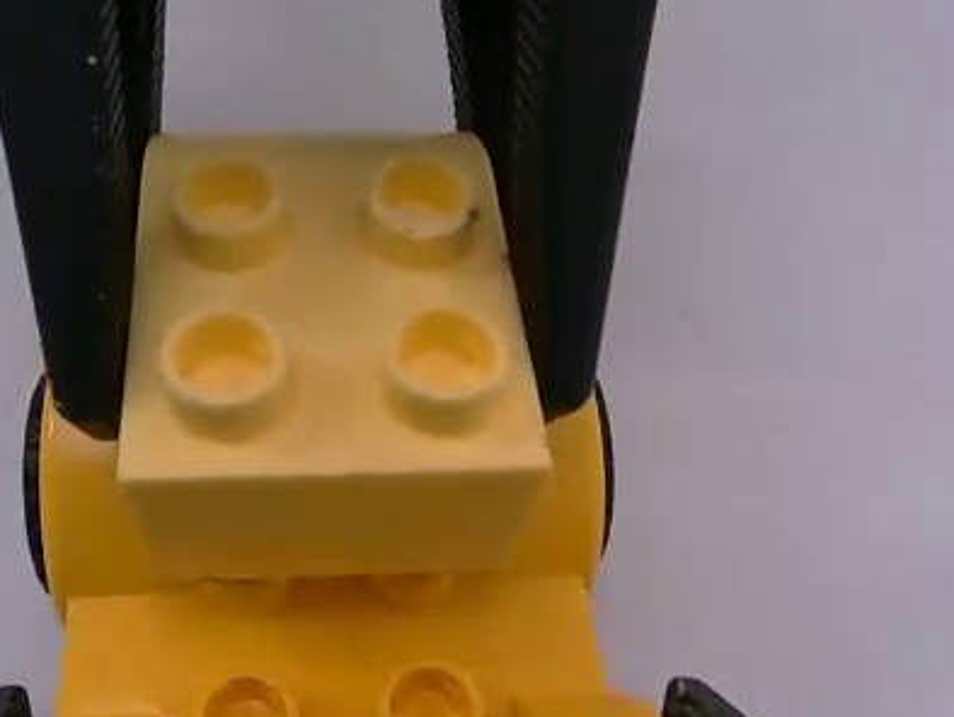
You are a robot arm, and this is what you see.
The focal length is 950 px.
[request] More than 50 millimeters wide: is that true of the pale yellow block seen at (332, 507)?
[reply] no
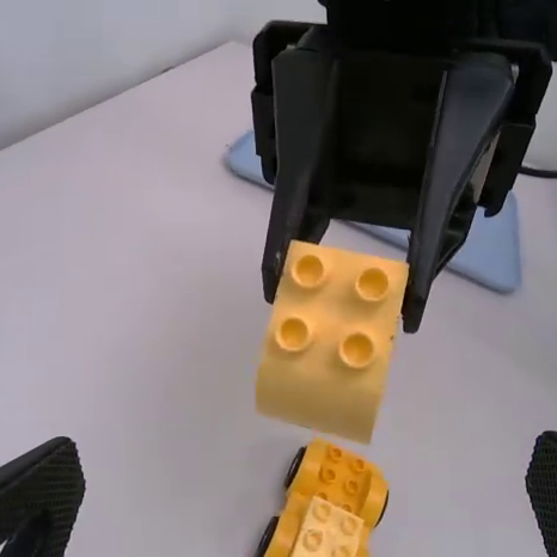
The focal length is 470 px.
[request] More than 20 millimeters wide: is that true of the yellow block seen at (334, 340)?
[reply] yes
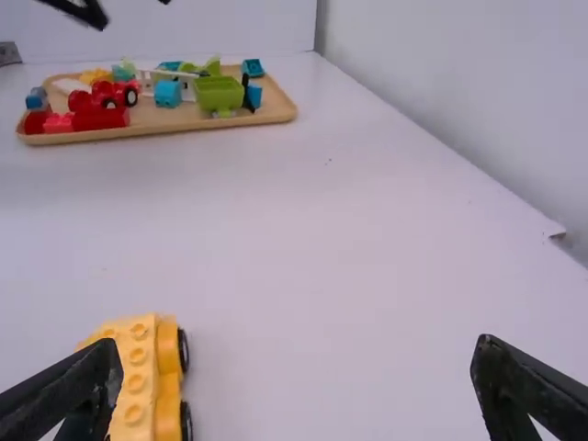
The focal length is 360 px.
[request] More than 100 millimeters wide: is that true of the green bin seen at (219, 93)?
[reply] no
